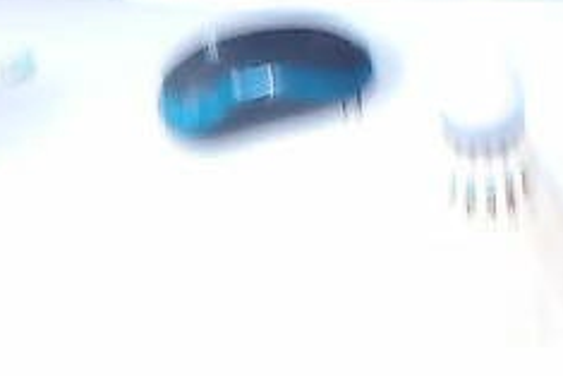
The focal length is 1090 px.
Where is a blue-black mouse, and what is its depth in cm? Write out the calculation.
Position in the image: (245, 80)
Opposite edges: (161, 102), (366, 51)
Apparent size = √((366 − 161)² + (102 − 51)²) = 211 px
Physical size ≈ 9.2 cm
Distance = focal length × physical size / apparent size = 1090 × 9.2 / 211 = 47.5 cm
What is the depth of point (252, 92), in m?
0.46
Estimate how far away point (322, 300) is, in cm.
39.8
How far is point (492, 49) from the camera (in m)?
0.51
